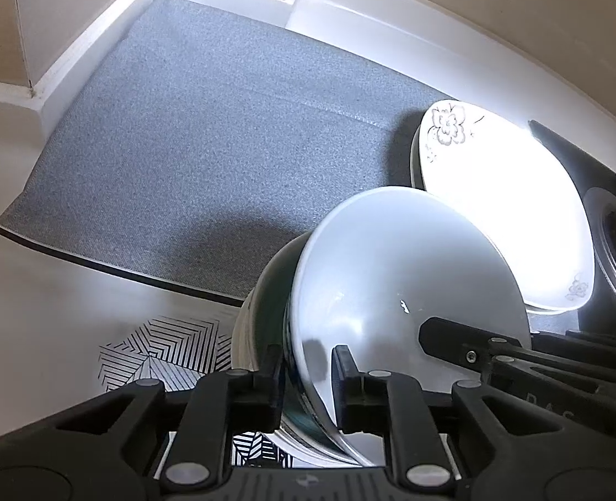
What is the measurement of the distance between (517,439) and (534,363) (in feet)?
0.270

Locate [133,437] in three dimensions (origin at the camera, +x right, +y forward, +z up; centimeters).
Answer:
(-3.3, 6.8, -3.5)

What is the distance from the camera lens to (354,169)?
329 millimetres

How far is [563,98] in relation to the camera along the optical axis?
1.708 ft

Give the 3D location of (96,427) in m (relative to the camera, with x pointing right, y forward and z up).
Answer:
(-0.044, 0.072, -0.037)

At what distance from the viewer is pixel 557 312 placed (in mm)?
297

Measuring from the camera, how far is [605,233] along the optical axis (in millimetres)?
418

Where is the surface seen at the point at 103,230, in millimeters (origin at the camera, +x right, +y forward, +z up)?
(-131, 241, 13)

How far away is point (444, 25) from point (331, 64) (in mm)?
215

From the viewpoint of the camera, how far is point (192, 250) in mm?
256

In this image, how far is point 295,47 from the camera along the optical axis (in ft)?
1.224

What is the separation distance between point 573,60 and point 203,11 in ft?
1.727

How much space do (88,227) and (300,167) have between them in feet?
0.533

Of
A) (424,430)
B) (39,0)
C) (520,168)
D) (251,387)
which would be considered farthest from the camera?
(520,168)

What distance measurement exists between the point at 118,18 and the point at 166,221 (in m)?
0.188

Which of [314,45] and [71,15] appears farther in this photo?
[314,45]

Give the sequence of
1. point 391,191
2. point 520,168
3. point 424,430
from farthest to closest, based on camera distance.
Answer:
point 520,168
point 391,191
point 424,430

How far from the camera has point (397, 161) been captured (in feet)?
1.142

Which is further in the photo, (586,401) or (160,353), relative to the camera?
(160,353)

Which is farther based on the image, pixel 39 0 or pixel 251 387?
pixel 39 0

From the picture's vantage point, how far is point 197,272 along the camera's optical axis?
251mm

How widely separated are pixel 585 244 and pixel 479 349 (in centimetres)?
27.2

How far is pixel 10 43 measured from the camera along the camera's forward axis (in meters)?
0.178
